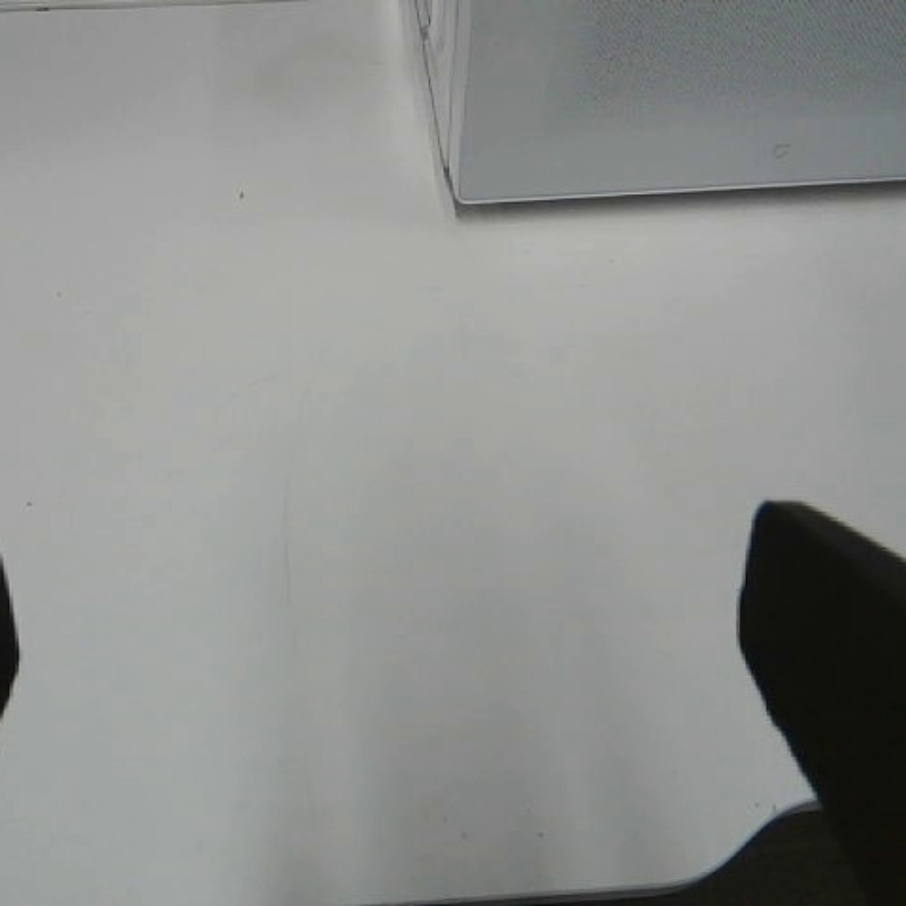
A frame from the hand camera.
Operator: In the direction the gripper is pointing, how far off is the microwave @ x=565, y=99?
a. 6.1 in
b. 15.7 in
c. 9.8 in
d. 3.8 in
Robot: b. 15.7 in
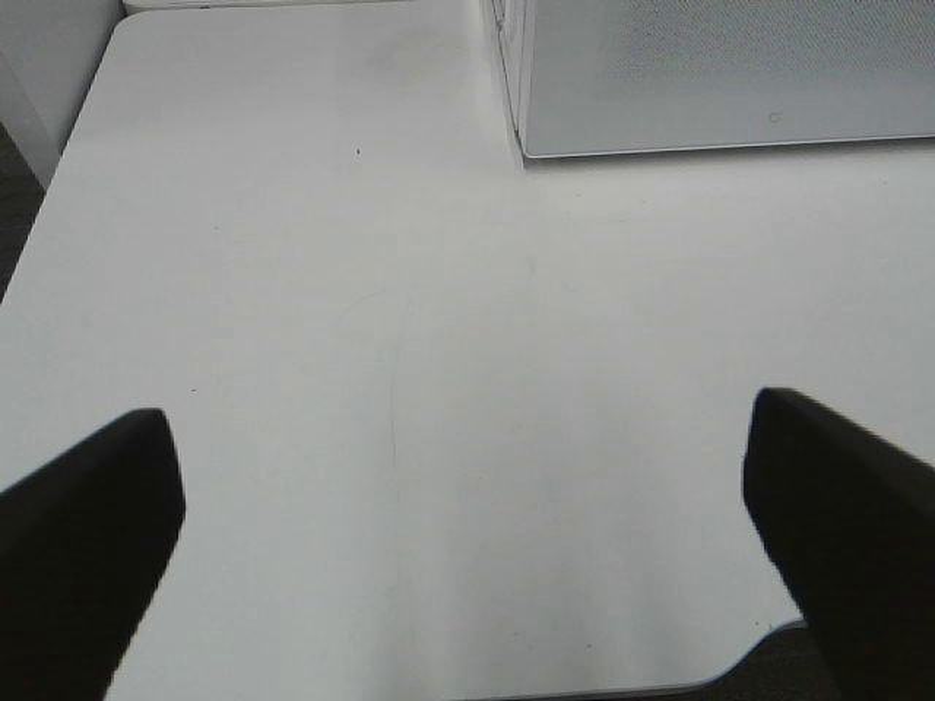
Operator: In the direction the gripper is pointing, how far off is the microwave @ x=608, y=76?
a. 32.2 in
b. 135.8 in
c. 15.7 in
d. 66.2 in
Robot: c. 15.7 in
